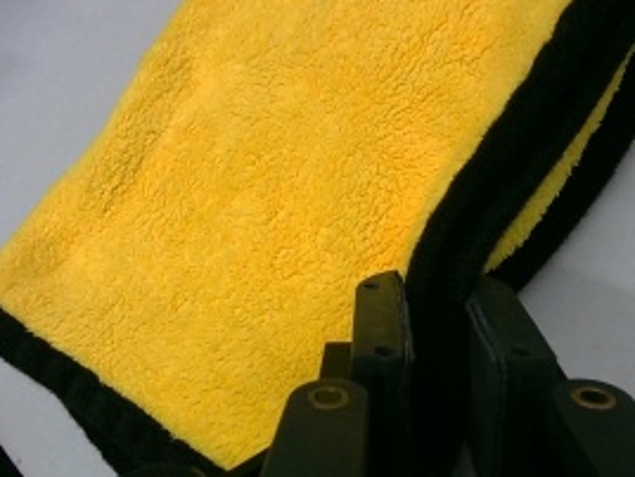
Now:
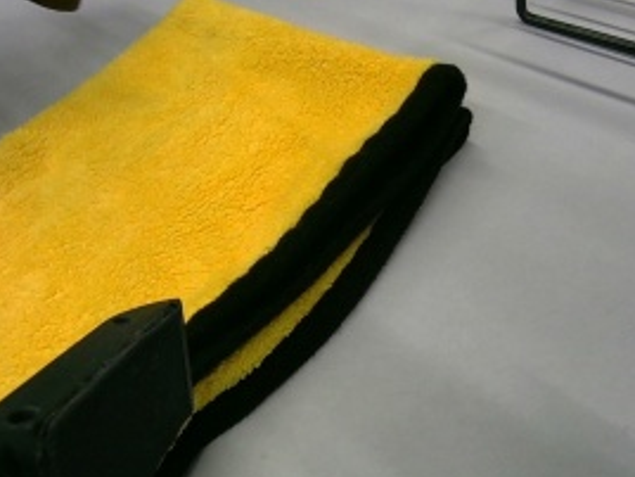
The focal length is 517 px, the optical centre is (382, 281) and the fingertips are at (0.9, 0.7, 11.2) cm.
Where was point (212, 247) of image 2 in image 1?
[445, 116]
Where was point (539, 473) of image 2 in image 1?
out of view
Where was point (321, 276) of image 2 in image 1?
[592, 112]
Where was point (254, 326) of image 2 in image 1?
[531, 184]
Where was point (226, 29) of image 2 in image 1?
out of view
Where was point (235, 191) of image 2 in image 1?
[447, 41]
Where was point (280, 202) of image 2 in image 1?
[512, 37]
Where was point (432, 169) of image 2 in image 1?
out of view
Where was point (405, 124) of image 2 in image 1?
out of view
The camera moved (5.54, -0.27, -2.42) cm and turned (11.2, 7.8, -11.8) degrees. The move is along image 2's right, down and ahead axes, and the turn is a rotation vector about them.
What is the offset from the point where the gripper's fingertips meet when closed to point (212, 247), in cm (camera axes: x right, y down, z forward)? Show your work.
Same point in image 1: (445, 116)
Lens distortion: small
Corrected for the turn = (445, 116) rotated by (-11.2, -7.8, 11.8) degrees = (394, 231)
Parallax in x = 394 − 212 = 182 px
Pixels from centre = 394 − 382 = 12 px
Depth = (focal length × move right − pixels from centre × move ahead) ÷ parallax = (517 × 5.54 − 12 × (-2.42)) ÷ 182 = (2864.18 − (-29.04)) ÷ 182 = 2893.22 ÷ 182 = 15.9 cm
Right of the camera = (x − centre x) × depth ÷ focal length = (212 − 382) × 15.9 ÷ 517 = -5.2 cm
Down from the camera = (y − centre y) × depth ÷ focal length = (247 − 281) × 15.9 ÷ 517 = -1.0 cm
From the fingertips = (right, down, depth) − fingertips = (-5.2, -1.0, 15.9) − (0.9, 0.7, 11.2) = (-6.1, -1.7, 4.7) cm
Between the fingers? no
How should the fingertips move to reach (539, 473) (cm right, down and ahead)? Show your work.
Same point in image 1: out of view, so can't triangulate
Depth ≈ 12.1 cm
Right of the camera = (x − centre x) × depth ÷ focal length = (539 − 382) × 12.1 ÷ 517 = 3.7 cm
Down from the camera = (y − centre y) × depth ÷ focal length = (473 − 281) × 12.1 ÷ 517 = 4.5 cm
From the fingertips = (right, down, depth) − fingertips = (3.7, 4.5, 12.1) − (0.9, 0.7, 11.2) = (2.8, 3.8, 0.9) cm
Between the fingers? no
